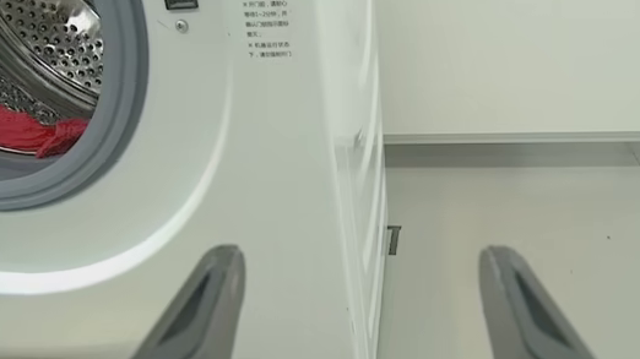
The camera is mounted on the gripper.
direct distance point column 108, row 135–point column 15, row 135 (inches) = 6
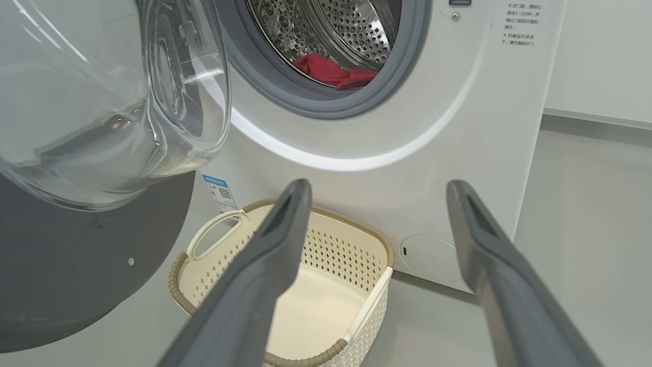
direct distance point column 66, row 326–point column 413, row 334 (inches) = 17
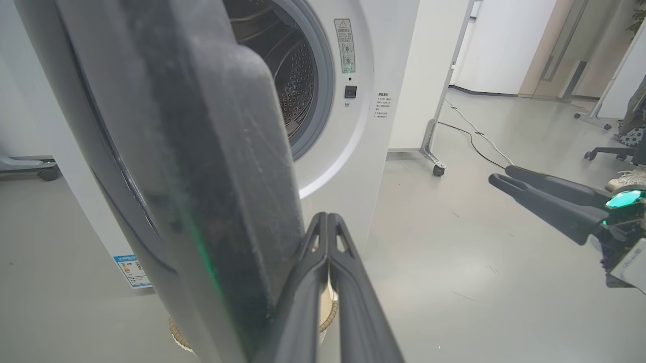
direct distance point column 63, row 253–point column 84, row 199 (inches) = 11
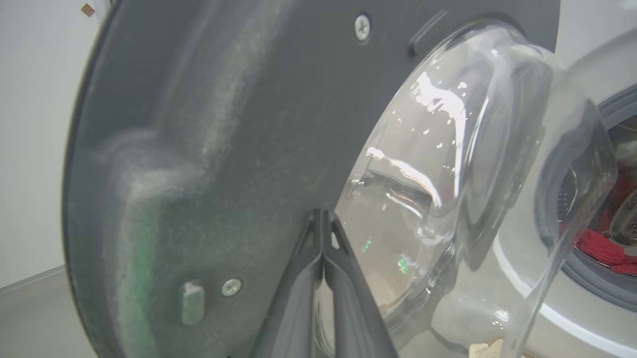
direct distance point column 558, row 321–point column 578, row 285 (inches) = 3
